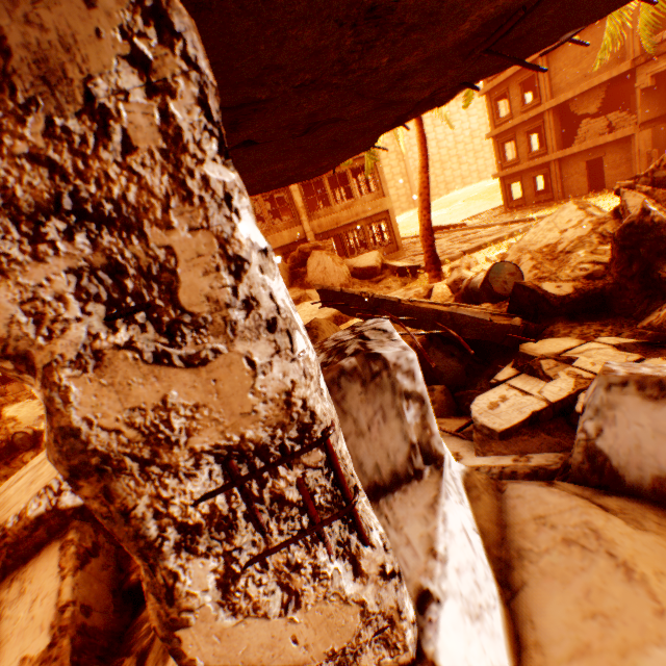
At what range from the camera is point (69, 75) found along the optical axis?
20.8 inches

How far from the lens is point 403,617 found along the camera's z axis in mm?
1001

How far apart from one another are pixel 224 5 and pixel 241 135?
1.33 meters

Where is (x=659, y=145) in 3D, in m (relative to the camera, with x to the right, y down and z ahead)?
(18.14, -10.44, 18.52)

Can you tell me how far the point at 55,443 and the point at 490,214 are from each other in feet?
115

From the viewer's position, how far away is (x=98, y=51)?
53 cm

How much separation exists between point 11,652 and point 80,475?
265 centimetres

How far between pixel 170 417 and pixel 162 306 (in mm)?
226

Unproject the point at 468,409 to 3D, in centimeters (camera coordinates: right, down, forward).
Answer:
(161, 91, 395)

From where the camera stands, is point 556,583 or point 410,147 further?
point 410,147

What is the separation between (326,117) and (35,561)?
161 inches

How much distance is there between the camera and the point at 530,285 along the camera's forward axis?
4520 millimetres

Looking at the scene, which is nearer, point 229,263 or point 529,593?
point 229,263

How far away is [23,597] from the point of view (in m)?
2.34

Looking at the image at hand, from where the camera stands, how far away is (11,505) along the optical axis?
9.47ft

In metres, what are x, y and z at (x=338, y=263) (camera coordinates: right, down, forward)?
(0.22, -2.64, 12.72)

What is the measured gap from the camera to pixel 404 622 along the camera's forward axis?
1.00 metres

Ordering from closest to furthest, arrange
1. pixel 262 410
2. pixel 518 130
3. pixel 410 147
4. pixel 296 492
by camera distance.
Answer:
pixel 262 410, pixel 296 492, pixel 518 130, pixel 410 147

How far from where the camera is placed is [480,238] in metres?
16.6

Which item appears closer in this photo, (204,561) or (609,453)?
(204,561)

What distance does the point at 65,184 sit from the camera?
1.81 ft

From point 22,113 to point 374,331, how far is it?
5.55 ft

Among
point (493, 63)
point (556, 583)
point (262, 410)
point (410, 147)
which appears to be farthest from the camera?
point (410, 147)
